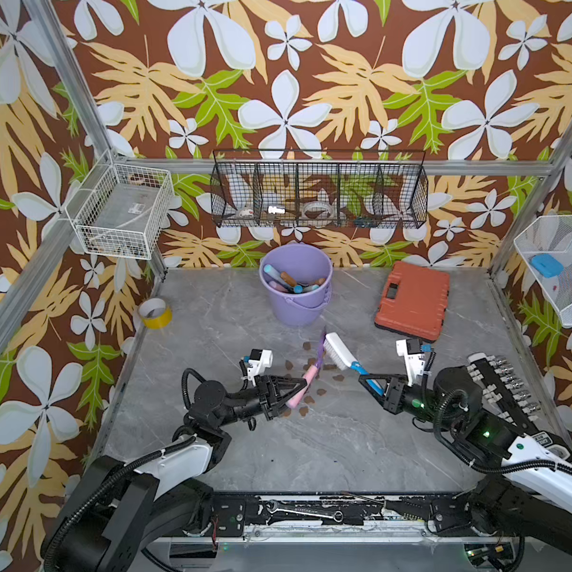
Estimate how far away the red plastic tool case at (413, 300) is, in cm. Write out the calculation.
Physical span ≈ 20.5 cm
Edge pixels: (380, 292), (446, 308)
Span in pixels = √((446 - 380)² + (308 - 292)²) = 68 px
Focal length ≈ 350 px
Distance = focal length · physical span / span in pixels = 350 · 20.5 / 68 = 105.5 cm
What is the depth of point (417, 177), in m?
0.94
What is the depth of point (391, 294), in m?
1.13
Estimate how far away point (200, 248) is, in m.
1.19
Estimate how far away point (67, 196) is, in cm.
79.1
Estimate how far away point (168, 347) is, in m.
1.03
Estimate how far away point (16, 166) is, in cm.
65.0
